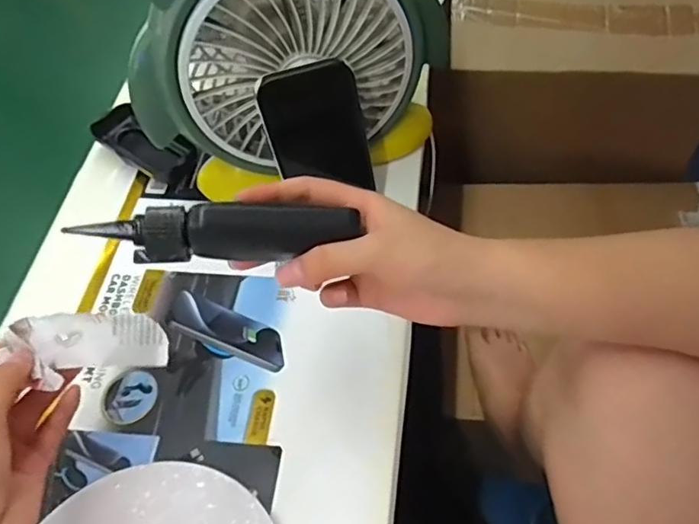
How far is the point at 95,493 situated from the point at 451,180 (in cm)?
68.9

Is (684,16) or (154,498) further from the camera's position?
(684,16)

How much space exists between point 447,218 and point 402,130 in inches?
17.06

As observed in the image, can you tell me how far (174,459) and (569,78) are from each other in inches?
28.13

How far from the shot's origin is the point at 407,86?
0.484 metres

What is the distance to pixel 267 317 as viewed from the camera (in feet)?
1.561

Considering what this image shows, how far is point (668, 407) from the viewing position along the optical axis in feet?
1.028

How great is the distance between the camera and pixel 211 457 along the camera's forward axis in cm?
42.3

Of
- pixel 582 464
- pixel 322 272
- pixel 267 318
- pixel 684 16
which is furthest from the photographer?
pixel 684 16

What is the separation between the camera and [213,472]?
0.415 metres

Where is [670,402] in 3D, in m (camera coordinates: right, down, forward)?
(0.188, 0.083, 0.312)

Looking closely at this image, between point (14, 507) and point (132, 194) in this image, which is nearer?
point (14, 507)

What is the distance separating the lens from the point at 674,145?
816 mm

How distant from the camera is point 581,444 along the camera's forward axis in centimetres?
35.1

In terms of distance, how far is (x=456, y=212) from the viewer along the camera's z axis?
3.112 ft

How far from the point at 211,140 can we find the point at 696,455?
1.355ft

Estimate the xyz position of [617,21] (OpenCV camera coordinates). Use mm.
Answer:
(406, -364, 791)

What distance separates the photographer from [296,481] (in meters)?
0.411

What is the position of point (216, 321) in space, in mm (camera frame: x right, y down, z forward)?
(-110, 49, 481)

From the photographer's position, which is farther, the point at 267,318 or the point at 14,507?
the point at 267,318

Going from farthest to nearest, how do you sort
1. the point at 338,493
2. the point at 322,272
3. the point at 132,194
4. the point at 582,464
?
the point at 132,194 → the point at 338,493 → the point at 582,464 → the point at 322,272

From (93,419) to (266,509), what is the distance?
0.155 metres

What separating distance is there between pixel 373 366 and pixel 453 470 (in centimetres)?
70.2
